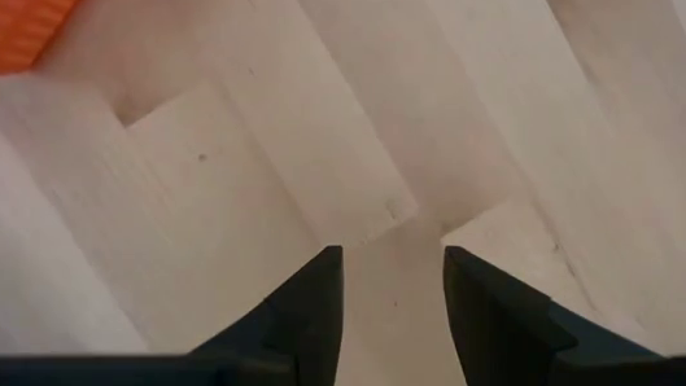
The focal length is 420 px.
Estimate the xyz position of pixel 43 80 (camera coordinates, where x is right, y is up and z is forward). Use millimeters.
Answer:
(-132, 50, 189)

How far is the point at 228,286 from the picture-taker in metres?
0.196

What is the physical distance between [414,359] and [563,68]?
0.493ft

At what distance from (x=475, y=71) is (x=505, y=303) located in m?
0.138

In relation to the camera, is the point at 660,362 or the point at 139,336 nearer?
the point at 660,362

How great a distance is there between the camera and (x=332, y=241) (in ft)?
0.633

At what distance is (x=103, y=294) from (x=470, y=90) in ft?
0.631

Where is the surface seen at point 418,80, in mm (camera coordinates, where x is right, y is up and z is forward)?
(34, 50, 185)

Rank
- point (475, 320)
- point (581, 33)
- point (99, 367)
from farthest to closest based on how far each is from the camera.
point (581, 33) → point (475, 320) → point (99, 367)

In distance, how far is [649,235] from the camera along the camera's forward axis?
0.188m

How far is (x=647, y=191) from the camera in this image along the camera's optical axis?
0.186 metres

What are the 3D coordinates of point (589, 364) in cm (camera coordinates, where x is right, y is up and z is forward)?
(3.1, -2.1, 5.0)

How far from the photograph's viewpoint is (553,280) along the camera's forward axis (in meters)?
0.192

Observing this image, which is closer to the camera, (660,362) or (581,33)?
(660,362)

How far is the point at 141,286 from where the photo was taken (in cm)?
19.7

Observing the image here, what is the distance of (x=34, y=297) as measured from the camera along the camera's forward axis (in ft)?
0.652

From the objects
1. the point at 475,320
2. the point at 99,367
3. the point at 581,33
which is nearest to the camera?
the point at 99,367

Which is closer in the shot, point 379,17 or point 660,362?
point 660,362

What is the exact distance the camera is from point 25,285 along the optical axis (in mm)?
198

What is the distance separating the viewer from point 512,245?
0.627ft

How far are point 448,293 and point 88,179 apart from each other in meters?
0.170

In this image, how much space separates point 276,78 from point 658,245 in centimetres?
19.2

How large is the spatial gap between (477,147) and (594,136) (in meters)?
0.054
